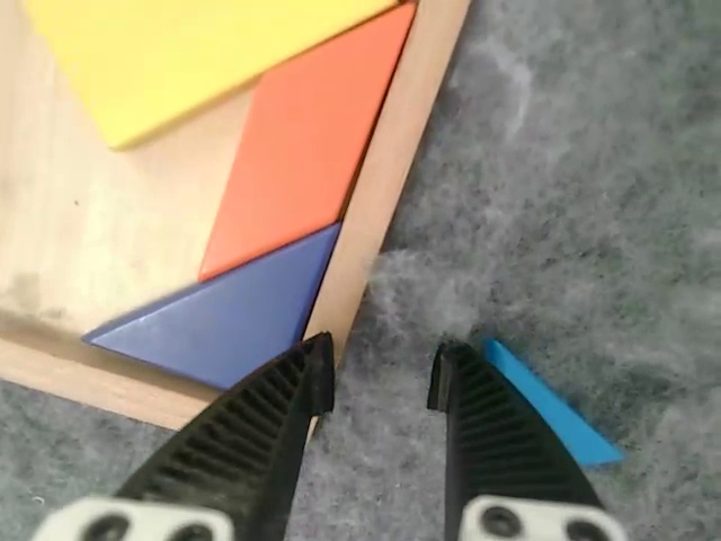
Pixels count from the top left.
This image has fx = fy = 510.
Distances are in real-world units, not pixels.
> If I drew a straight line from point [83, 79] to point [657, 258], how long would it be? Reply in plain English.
It's about 5.4 in.
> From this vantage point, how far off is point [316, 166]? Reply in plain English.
Somewhere near 4.4 in.
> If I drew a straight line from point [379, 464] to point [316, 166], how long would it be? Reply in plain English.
Looks like 3.2 in.
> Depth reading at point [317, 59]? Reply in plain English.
Roughly 4.2 in.
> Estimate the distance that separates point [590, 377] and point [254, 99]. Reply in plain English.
The distance is about 4.2 in.
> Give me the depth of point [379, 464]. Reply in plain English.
5.4 in from the camera.
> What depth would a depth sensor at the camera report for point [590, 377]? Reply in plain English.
Estimated at 5.3 in.
